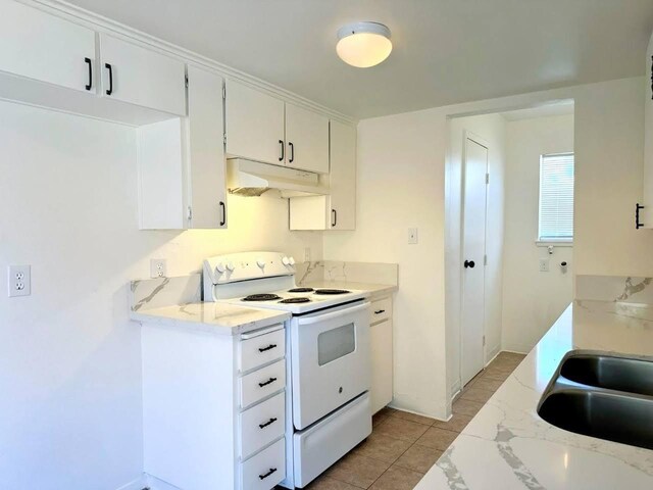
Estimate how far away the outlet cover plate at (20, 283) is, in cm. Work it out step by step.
Edges: (19, 265), (19, 297)
True size: about 13.2 cm
Size in the image = 297 - 265 = 32 px
Focal length: about 440 px
Depth = focal length * true size / size in the image = 440 * 13.2 / 32 = 181.5 cm
